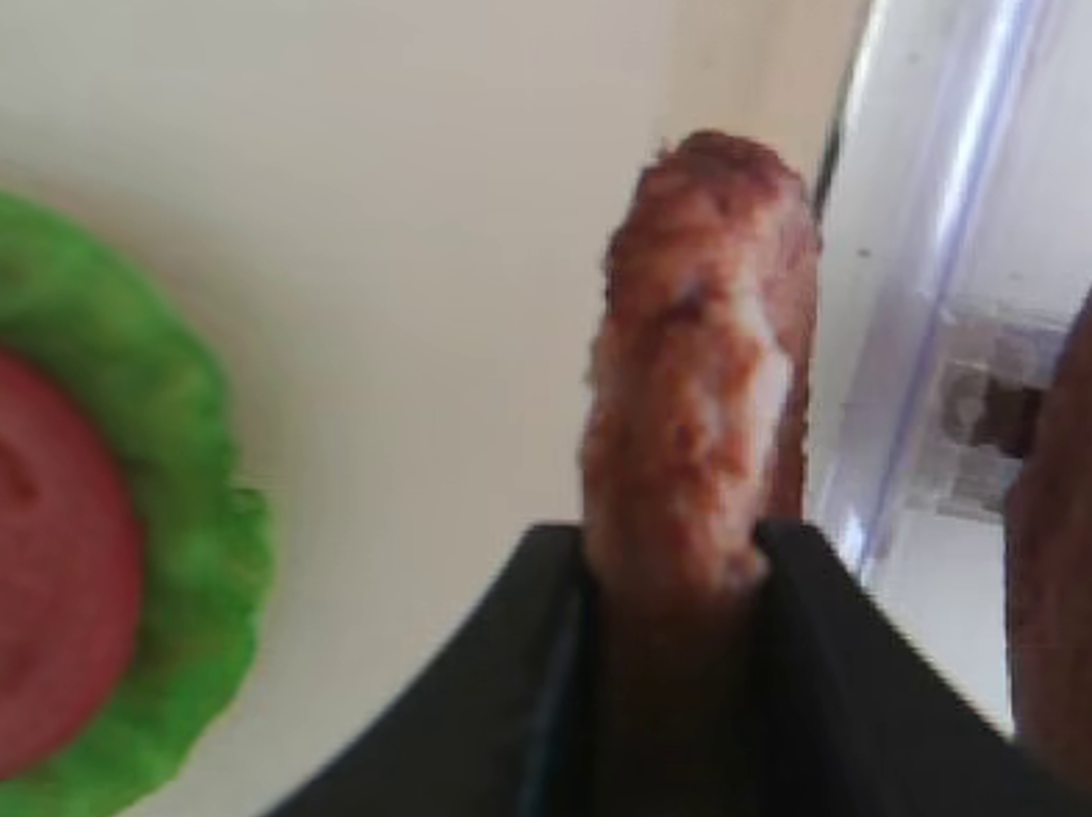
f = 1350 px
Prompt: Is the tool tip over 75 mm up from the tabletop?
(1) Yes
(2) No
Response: 1

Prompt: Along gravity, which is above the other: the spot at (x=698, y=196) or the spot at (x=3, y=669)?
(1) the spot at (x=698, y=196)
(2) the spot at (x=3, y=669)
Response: 1

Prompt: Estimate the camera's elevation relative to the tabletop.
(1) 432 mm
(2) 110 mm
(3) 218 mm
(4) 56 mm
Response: 3

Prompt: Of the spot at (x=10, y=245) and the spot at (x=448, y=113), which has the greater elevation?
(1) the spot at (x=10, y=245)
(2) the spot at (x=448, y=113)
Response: 1

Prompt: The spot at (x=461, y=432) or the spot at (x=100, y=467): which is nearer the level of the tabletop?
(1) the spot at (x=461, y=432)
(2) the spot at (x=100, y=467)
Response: 1

